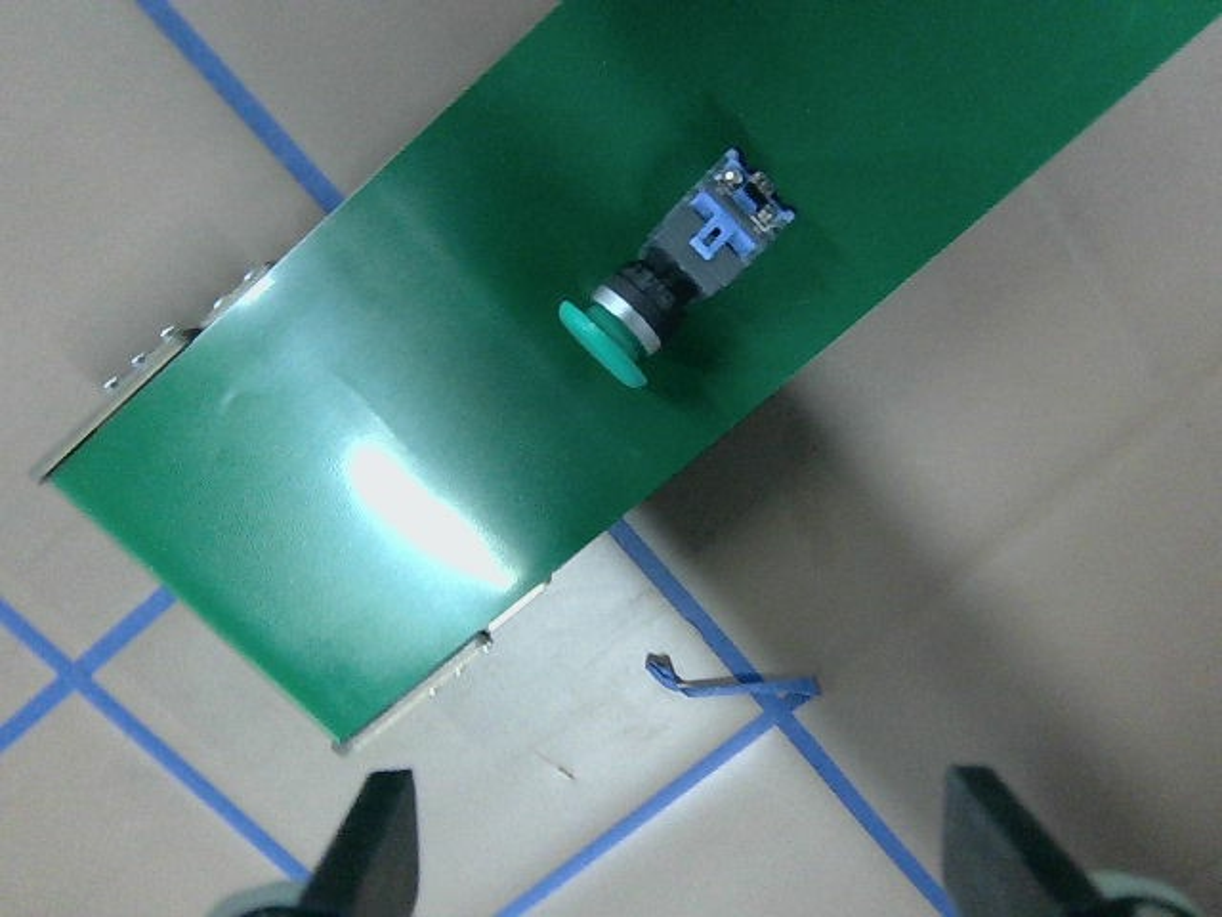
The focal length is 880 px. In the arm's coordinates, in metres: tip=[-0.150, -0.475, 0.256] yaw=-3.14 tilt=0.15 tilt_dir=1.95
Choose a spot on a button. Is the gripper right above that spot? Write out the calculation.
Button: pixel (678, 287)
Going straight down, the gripper lands at: (621, 497)
Offset right in the image ≈ 0.020 m
Offset up in the image ≈ 0.079 m
Image right, in the arm's axes = (cos(yaw), sin(yaw)) = (cos(-3.14), sin(-3.14)) = (-1.000, -0.002)
Image up, in the arm's axes = (-sin(yaw), cos(yaw)) = (0.002, -1.000)
Move = offset right * image right + offset up * image up = 0.020 * (-1.000, -0.002) + 0.079 * (0.002, -1.000) = (-0.020, -0.079) m
Goal = tip + move = (-0.150, -0.475) + (-0.020, -0.079) = (-0.170, -0.554) m
Distance to move = sqrt((-0.020)^2 + (-0.079)^2) = 0.081 m
Lined up (within 0.02 m)? 0.081 >= 0.02, so no
